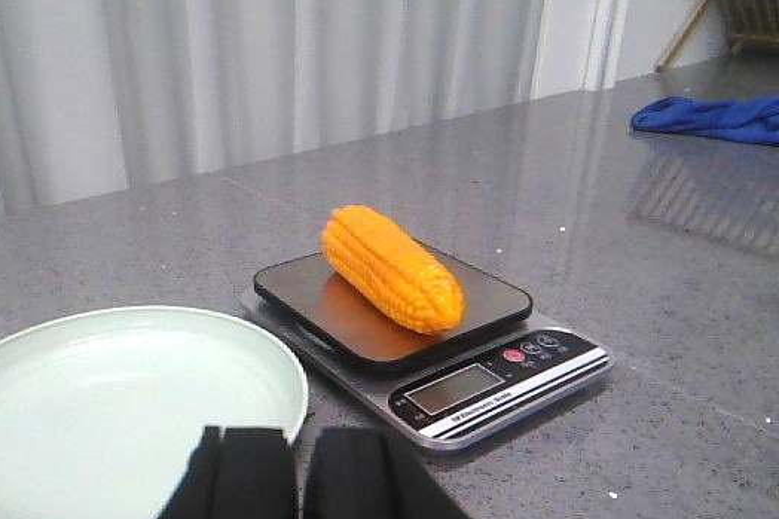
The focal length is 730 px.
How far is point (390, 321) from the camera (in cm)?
44.4
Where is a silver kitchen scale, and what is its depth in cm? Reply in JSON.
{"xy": [466, 387], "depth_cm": 39.8}
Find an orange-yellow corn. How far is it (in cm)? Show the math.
Location: (390, 266)
Edge pixels: (367, 301), (418, 243)
Size in the image = √((418 - 367)² + (301 - 243)²) = 77 px
Actual size ≈ 4.7 cm
Depth = focal length · actual size / size in the image = 730 · 4.7 / 77 = 44.6 cm
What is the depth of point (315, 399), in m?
0.420
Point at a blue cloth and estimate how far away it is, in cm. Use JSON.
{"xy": [714, 118], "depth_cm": 93.0}
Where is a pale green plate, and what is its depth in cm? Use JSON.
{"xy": [6, 420], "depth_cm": 39.9}
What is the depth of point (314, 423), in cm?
39.9
